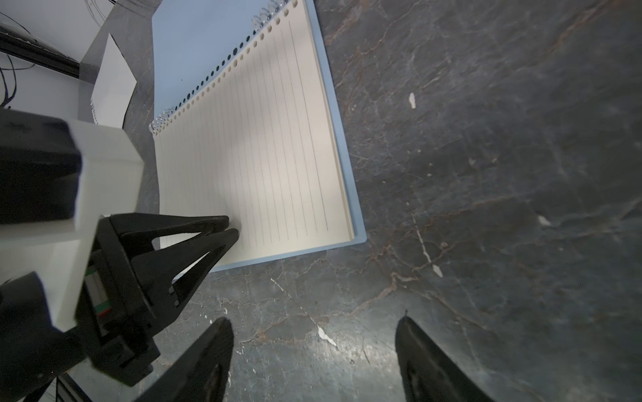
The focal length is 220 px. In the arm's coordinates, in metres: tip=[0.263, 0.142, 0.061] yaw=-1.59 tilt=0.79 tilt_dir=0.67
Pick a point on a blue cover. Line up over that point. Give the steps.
Blue cover: pixel (199, 29)
Going straight down, the gripper lands at: (362, 296)
Error right in the picture ≈ -0.190 m
Error up in the picture ≈ 0.255 m
Picture right, in the arm's axes = (cos(yaw), sin(yaw)) = (cos(-1.59), sin(-1.59)) = (-0.019, -1.000)
Picture up, in the arm's axes = (-sin(yaw), cos(yaw)) = (1.000, -0.019)
Move = error right × picture right + error up × picture up = -0.190 × (-0.019, -1.000) + 0.255 × (1.000, -0.019) = (0.259, 0.185) m
Goal = tip + move = (0.263, 0.142) + (0.259, 0.185) = (0.522, 0.327) m
Length of the move = √(0.259² + 0.185²) = 0.318 m
Lined up already (within 0.02 m)? 0.318 ≥ 0.02, so no
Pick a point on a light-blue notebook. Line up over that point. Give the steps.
Light-blue notebook: pixel (252, 159)
Going straight down, the gripper lands at: (362, 296)
Error right in the picture ≈ -0.099 m
Error up in the picture ≈ 0.096 m
Picture right, in the arm's axes = (cos(yaw), sin(yaw)) = (cos(-1.59), sin(-1.59)) = (-0.019, -1.000)
Picture up, in the arm's axes = (-sin(yaw), cos(yaw)) = (1.000, -0.019)
Move = error right × picture right + error up × picture up = -0.099 × (-0.019, -1.000) + 0.096 × (1.000, -0.019) = (0.098, 0.097) m
Goal = tip + move = (0.263, 0.142) + (0.098, 0.097) = (0.361, 0.239) m
Length of the move = √(0.098² + 0.097²) = 0.138 m
Lined up already (within 0.02 m)? 0.138 ≥ 0.02, so no
